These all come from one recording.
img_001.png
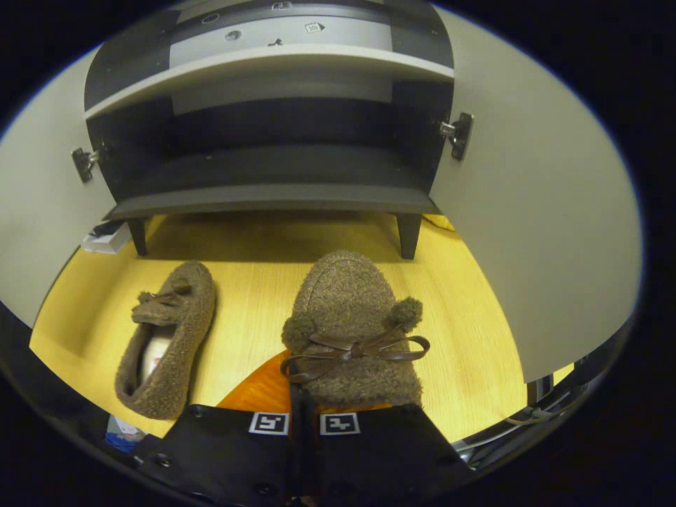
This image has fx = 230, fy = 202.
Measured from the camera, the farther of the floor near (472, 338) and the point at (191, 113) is the point at (191, 113).
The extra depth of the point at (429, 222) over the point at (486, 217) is 27.7 cm.
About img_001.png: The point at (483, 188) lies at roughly 16.3 cm from the camera.
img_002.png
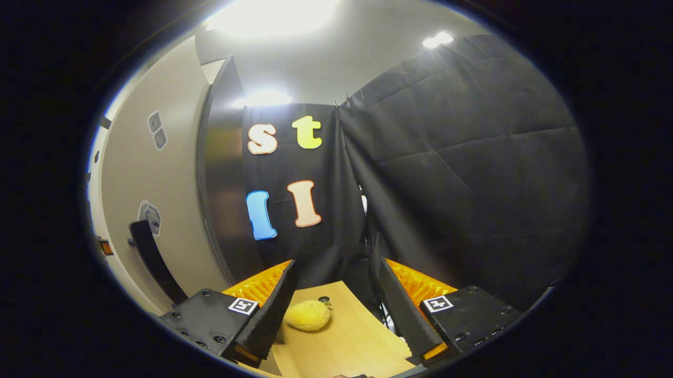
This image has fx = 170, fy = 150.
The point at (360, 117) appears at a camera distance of 85.7 cm.
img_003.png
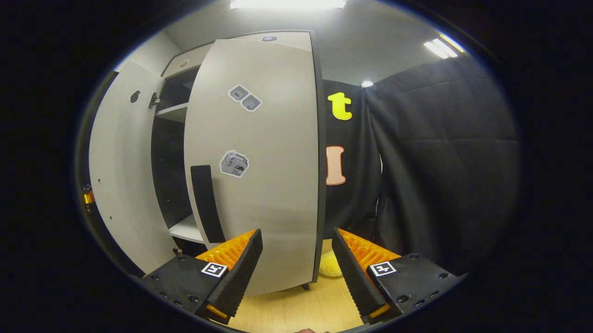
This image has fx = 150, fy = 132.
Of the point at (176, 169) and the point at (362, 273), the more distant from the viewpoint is the point at (176, 169).
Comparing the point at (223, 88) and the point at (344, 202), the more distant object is the point at (344, 202).
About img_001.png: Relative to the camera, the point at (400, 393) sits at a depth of 8.6 cm.
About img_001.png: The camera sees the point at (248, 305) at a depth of 25.6 cm.
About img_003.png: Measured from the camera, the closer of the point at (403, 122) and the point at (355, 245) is the point at (355, 245).
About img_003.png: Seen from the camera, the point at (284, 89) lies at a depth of 24.7 cm.
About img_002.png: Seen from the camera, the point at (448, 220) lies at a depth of 50.3 cm.
